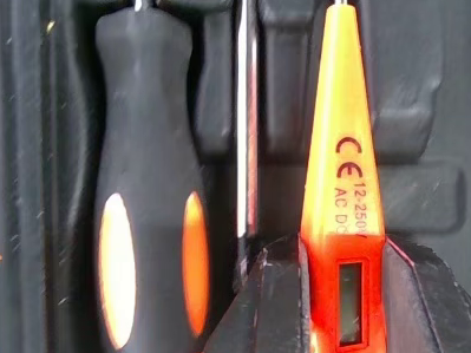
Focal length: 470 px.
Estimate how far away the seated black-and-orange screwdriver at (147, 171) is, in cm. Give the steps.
True size ~ 2.0 cm
Endpoints: (99, 173), (198, 169)
Apparent size = sqrt((198 - 99)**2 + (173 - 169)**2) = 99 px
Distance = focal length * true size / apparent size = 470 * 2.0 / 99 = 9.5 cm
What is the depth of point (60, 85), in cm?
9.0
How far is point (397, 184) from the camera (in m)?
0.121
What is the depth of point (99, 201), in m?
0.093
